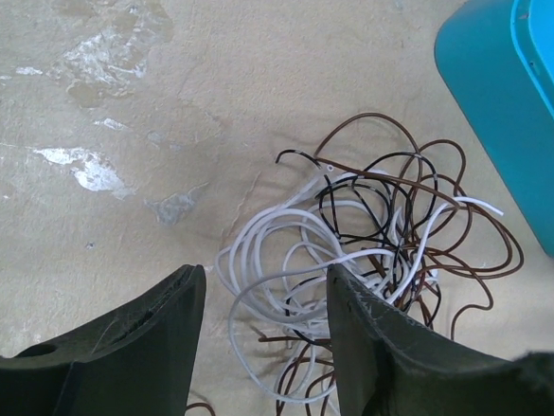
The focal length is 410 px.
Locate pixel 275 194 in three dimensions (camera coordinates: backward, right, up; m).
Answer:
(-0.209, -0.001, 0.007)

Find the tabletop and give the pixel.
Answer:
[2, 240]

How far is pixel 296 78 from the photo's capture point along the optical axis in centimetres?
20.6

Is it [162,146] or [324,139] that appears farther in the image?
[324,139]

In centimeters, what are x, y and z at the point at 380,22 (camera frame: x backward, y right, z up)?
(-21.6, 5.6, 10.0)

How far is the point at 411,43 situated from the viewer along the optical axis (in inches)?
8.80

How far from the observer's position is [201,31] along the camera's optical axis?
7.47 inches

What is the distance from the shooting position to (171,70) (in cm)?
18.8

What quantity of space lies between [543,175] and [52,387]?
252 millimetres

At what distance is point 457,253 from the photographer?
249mm

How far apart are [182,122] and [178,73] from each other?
0.074 ft

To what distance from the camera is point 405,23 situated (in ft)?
0.725

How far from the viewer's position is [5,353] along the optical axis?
18.0 centimetres

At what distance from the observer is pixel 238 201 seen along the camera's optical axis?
0.204 meters

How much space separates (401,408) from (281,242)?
157 millimetres

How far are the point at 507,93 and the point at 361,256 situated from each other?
11.2 cm

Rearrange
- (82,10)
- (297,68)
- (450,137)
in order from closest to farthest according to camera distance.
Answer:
(82,10)
(297,68)
(450,137)

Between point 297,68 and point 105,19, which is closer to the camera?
point 105,19
